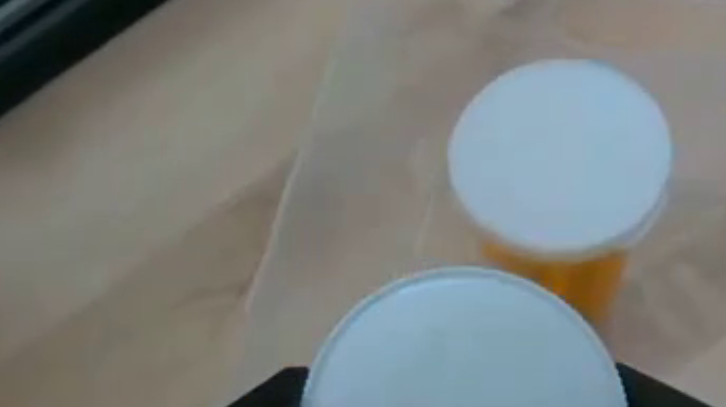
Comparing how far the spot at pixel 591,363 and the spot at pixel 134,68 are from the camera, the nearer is the spot at pixel 591,363.
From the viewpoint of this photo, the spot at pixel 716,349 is 18.3 centimetres away.
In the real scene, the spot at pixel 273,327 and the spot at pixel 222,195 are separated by 5.3 centimetres, point to point.
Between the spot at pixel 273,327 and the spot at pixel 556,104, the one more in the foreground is the spot at pixel 556,104.
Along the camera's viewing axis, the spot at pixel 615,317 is 19.3 centimetres out.
